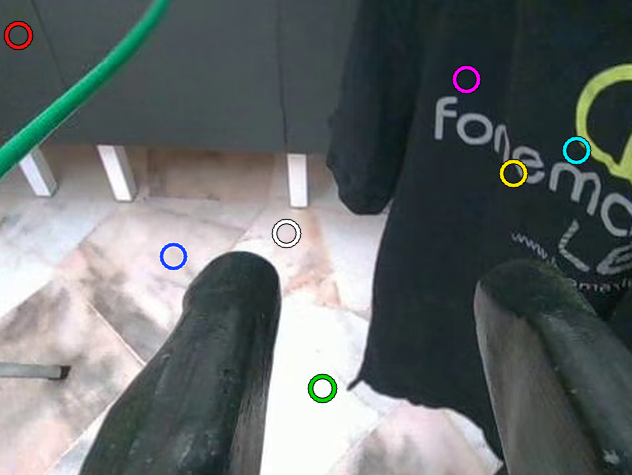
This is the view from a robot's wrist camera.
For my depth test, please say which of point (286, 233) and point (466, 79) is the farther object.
Point (286, 233).
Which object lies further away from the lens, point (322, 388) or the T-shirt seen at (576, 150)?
Point (322, 388) is the more distant one.
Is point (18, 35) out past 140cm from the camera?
no
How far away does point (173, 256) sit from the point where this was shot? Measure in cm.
Its depth is about 116.6cm.
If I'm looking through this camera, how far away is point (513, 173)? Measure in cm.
Around 39.2cm.
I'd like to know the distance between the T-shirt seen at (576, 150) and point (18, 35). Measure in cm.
Best guess: 93.1cm.
